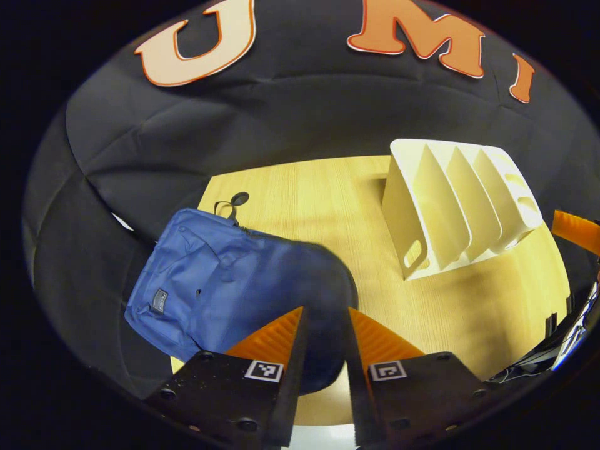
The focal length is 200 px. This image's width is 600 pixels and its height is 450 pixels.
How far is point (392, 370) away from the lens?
0.179 ft

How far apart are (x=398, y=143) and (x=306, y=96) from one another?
235 mm

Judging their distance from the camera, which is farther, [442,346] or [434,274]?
[434,274]

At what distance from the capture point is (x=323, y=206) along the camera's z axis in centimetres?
49.3

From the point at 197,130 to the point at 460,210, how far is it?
2.059ft

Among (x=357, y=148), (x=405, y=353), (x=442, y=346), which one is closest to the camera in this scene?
(x=405, y=353)

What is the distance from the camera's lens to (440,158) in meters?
0.336

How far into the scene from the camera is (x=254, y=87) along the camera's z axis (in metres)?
0.335

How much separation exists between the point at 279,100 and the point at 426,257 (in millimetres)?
464

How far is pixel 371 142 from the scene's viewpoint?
49.3 cm

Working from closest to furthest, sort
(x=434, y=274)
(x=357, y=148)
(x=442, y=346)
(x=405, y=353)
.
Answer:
(x=405, y=353) → (x=442, y=346) → (x=434, y=274) → (x=357, y=148)

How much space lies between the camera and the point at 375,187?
1.645 ft

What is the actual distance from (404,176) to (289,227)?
0.934 ft

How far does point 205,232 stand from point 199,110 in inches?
13.51

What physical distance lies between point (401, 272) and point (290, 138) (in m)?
0.461

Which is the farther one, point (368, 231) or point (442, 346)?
point (368, 231)

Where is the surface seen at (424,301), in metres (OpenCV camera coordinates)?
(0.238, 0.169, 0.308)

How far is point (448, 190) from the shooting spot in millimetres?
279

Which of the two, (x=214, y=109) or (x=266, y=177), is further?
(x=266, y=177)

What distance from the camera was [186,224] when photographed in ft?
1.194

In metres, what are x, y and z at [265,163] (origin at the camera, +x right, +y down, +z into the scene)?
(-0.109, -0.217, 0.593)

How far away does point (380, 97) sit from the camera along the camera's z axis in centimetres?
34.7

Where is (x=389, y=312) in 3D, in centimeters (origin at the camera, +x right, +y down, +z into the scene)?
(16.4, 18.7, 31.3)
